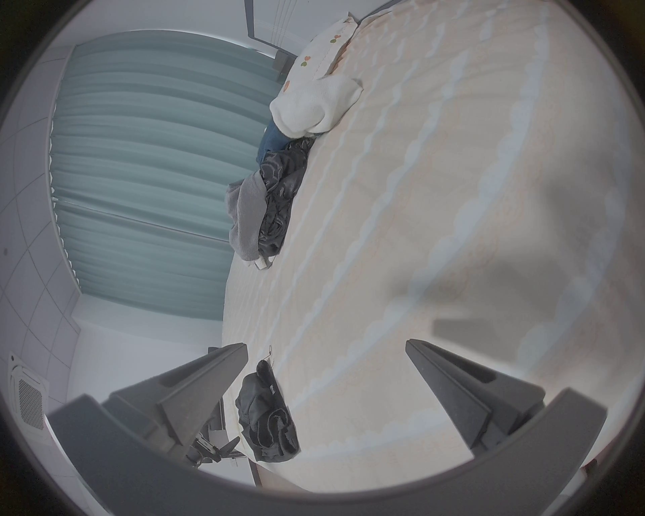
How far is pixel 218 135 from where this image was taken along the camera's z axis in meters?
1.07

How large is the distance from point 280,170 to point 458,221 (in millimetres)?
344

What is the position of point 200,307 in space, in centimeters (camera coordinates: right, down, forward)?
(-183.2, 73.7, 222.9)

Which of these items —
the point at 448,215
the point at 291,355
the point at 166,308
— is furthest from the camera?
the point at 166,308

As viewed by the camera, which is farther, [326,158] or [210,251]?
[210,251]

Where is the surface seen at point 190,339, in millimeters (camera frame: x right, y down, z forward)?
(-1974, 1220, 2078)

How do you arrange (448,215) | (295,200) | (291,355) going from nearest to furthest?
1. (448,215)
2. (291,355)
3. (295,200)

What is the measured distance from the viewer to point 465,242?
9.0 cm

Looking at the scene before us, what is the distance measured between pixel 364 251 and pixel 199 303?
2.81 m

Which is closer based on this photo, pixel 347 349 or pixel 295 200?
pixel 347 349

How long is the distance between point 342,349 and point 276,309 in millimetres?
203

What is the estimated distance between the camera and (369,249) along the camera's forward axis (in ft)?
0.53

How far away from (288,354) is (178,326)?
2950 mm

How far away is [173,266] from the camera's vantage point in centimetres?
167.8

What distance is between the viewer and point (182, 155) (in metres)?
1.05

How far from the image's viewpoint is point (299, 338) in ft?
0.79

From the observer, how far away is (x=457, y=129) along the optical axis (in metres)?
0.10

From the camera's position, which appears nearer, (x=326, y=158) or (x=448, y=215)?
(x=448, y=215)

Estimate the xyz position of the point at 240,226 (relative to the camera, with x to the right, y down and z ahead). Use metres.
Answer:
(-0.169, -0.065, 0.339)

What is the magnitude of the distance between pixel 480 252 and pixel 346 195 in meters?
0.16

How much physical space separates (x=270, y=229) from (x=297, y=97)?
0.26 m

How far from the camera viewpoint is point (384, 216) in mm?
152

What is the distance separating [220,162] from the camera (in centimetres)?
121.9
